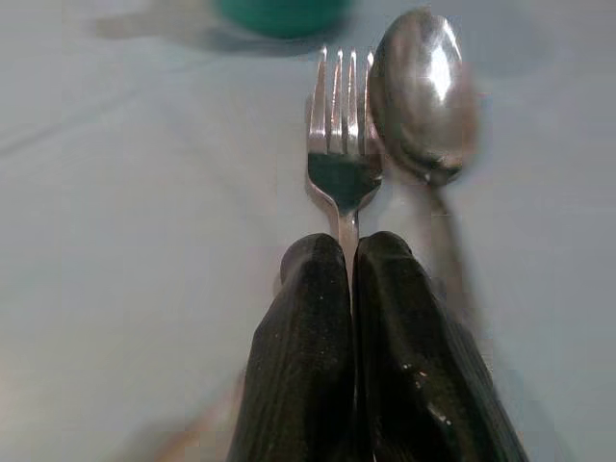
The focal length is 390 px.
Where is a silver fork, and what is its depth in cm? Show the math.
Position in the image: (345, 170)
Edge pixels: (307, 167), (381, 167)
Size in the image = 381 - 307 = 74 px
Real size ≈ 2.4 cm
Depth = focal length · real size / size in the image = 390 · 2.4 / 74 = 12.6 cm
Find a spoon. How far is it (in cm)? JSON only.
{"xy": [422, 91], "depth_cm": 12.5}
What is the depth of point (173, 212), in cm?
11.3
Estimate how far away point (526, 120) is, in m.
0.138
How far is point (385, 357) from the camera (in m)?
0.061
